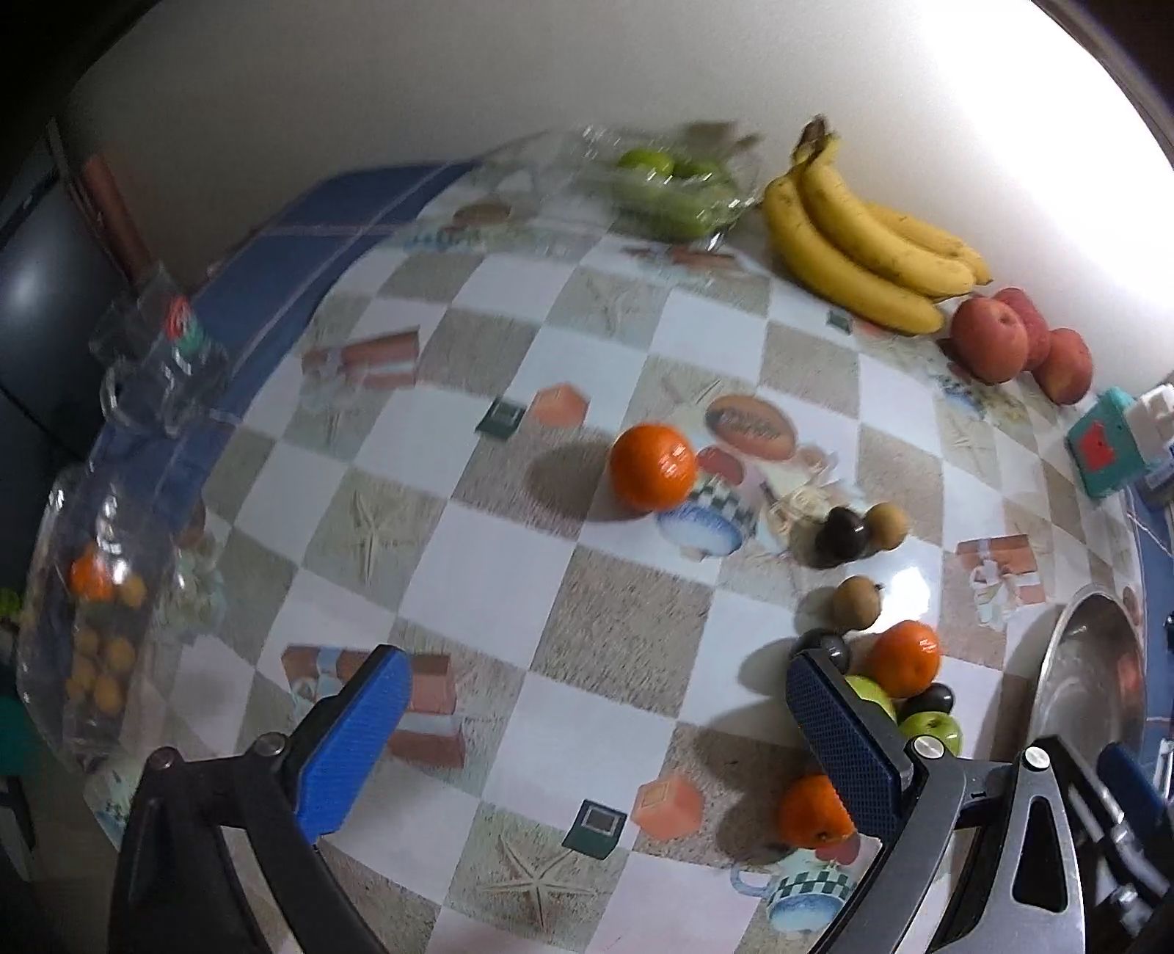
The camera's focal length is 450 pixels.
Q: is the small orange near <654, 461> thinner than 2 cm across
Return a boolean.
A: False
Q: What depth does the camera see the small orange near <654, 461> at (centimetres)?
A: Roughly 19 cm from the viewpoint.
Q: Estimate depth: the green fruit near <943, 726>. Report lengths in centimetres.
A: The camera is 13 cm from the green fruit near <943, 726>.
